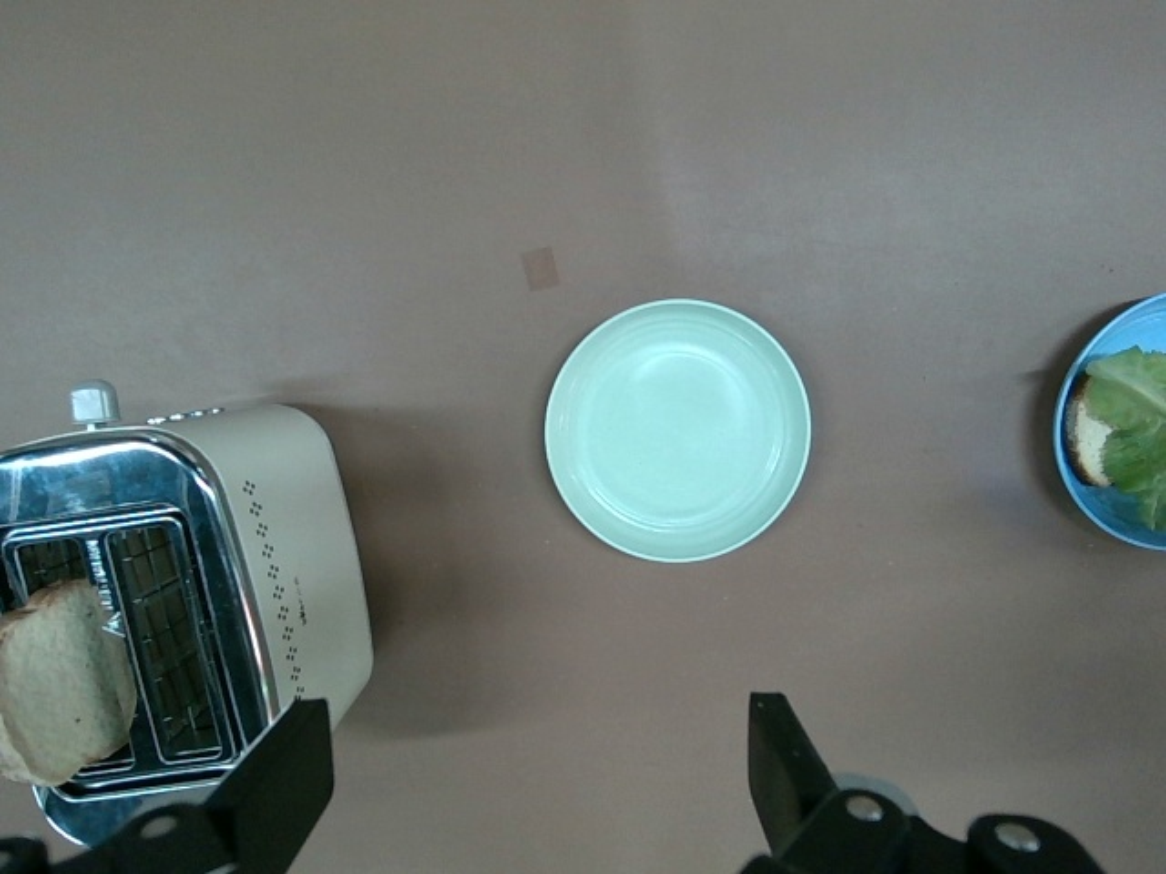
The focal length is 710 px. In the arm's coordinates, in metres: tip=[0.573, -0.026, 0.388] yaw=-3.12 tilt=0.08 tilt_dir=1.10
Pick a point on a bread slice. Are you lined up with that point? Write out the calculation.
Bread slice: at (66, 674)
Going straight down, the gripper lands at: (593, 448)
Offset right in the picture ≈ -0.289 m
Offset up in the picture ≈ -0.094 m
Picture right, in the arm's axes = (cos(yaw), sin(yaw)) = (cos(-3.12), sin(-3.12)) = (-1.000, -0.022)
Picture up, in the arm's axes = (-sin(yaw), cos(yaw)) = (0.022, -1.000)
Move = offset right × picture right + offset up × picture up = -0.289 × (-1.000, -0.022) + (-0.094) × (0.022, -1.000) = (0.287, 0.100) m
Target = tip + move = (0.573, -0.026) + (0.287, 0.100) = (0.860, 0.074) m
Distance to move = √(0.287² + 0.100²) = 0.304 m
Lined up (within 0.02 m)? 0.304 ≥ 0.02, so no
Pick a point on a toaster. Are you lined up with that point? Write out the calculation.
Toaster: at (204, 523)
Going straight down, the gripper lands at: (593, 448)
Offset right in the picture ≈ -0.208 m
Offset up in the picture ≈ -0.012 m
Picture right, in the arm's axes = (cos(yaw), sin(yaw)) = (cos(-3.12), sin(-3.12)) = (-1.000, -0.022)
Picture up, in the arm's axes = (-sin(yaw), cos(yaw)) = (0.022, -1.000)
Move = offset right × picture right + offset up × picture up = -0.208 × (-1.000, -0.022) + (-0.012) × (0.022, -1.000) = (0.208, 0.017) m
Target = tip + move = (0.573, -0.026) + (0.208, 0.017) = (0.781, -0.009) m
Distance to move = √(0.208² + 0.017²) = 0.209 m
Lined up (within 0.02 m)? 0.209 ≥ 0.02, so no
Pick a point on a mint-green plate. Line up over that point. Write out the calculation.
Mint-green plate: at (678, 410)
Going straight down, the gripper lands at: (593, 448)
Offset right in the picture ≈ 0.066 m
Offset up in the picture ≈ 0.028 m
Picture right, in the arm's axes = (cos(yaw), sin(yaw)) = (cos(-3.12), sin(-3.12)) = (-1.000, -0.022)
Picture up, in the arm's axes = (-sin(yaw), cos(yaw)) = (0.022, -1.000)
Move = offset right × picture right + offset up × picture up = 0.066 × (-1.000, -0.022) + 0.028 × (0.022, -1.000) = (-0.065, -0.029) m
Target = tip + move = (0.573, -0.026) + (-0.065, -0.029) = (0.508, -0.055) m
Distance to move = √((-0.065)² + (-0.029)²) = 0.071 m
Lined up before moving (within 0.02 m)? 0.071 ≥ 0.02, so no
